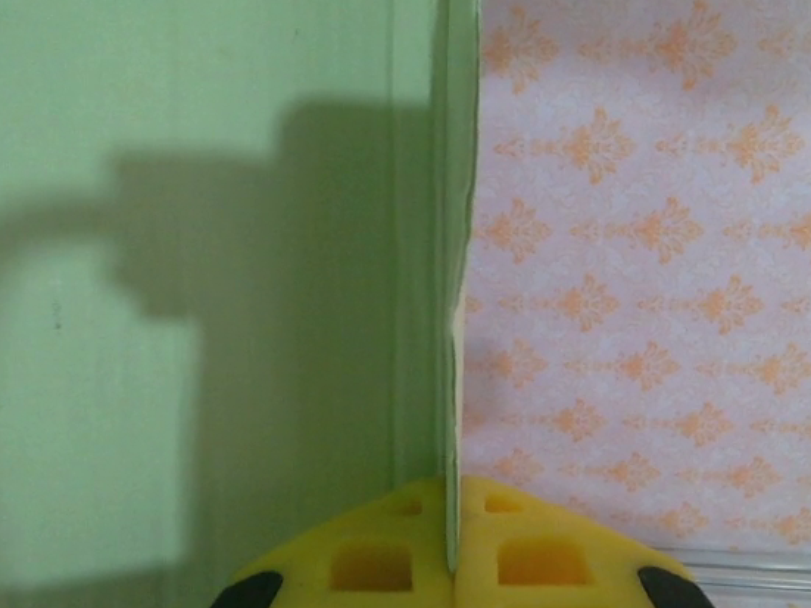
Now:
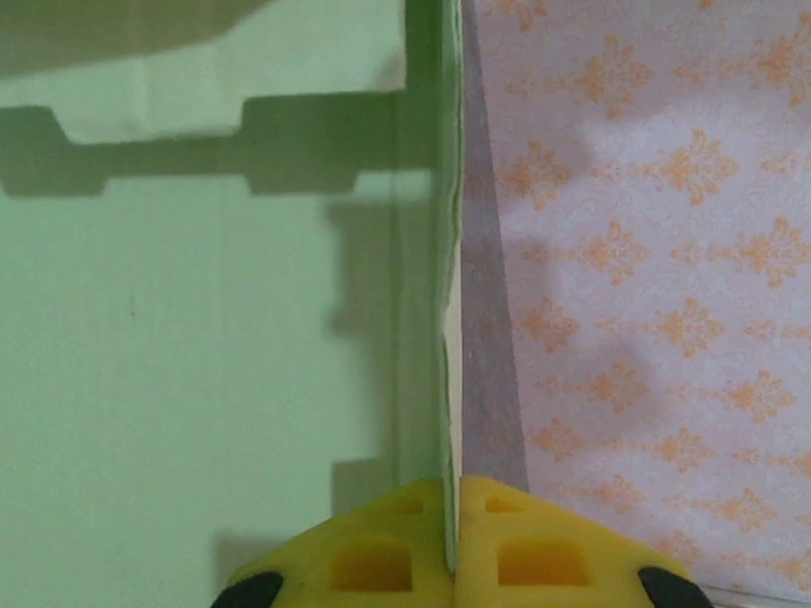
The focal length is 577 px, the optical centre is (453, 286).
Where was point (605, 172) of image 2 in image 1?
[509, 149]
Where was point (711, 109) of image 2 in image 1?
[612, 89]
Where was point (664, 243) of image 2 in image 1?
[565, 221]
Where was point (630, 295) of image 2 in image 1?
[531, 272]
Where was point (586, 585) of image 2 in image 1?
on the gripper
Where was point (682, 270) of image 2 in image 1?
[581, 247]
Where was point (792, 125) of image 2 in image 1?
[684, 108]
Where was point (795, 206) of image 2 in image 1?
[684, 186]
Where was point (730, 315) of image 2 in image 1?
[624, 290]
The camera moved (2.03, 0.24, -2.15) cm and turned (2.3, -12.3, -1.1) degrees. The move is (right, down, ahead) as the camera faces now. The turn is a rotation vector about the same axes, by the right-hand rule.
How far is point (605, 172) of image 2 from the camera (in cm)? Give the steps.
Same point in image 1: (509, 149)
Lens distortion: small
With the camera's turn undone = (509, 149) rotated by (-2.3, 12.3, 1.1) degrees = (640, 170)
Disparity in x = 640 - 605 = 35 px
Pixels from centre = 640 - 453 = 187 px
Depth = (focal length · move right - pixels from centre · move ahead) / disparity = (577 · 2.03 - 187 · (-2.15)) / 35 = (1171.31 - (-402.05)) / 35 = 1573.36 / 35 = 45.0 cm
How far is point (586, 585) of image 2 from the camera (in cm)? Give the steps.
Same point in image 1: it moves with the camera, so can't triangulate
Estimated depth ≈ 6.3 cm
